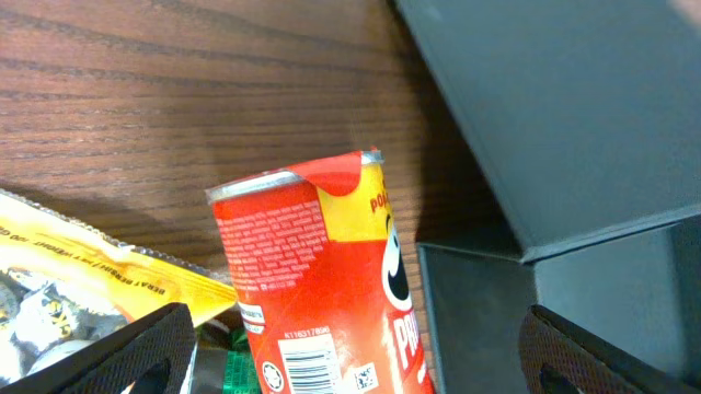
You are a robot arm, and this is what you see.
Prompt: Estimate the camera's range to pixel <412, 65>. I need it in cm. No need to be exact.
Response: 20 cm

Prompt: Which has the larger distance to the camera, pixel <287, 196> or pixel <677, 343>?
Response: pixel <677, 343>

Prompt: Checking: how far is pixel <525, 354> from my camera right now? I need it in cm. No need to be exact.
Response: 9 cm

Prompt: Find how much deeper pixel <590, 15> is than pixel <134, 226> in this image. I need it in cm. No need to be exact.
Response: 4 cm

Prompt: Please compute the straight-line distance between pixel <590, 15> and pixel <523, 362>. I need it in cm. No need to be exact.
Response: 20 cm

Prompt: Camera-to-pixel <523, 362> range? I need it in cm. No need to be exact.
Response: 9 cm

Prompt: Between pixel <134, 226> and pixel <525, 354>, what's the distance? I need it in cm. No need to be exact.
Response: 16 cm

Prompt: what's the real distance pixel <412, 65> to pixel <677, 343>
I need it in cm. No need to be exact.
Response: 28 cm

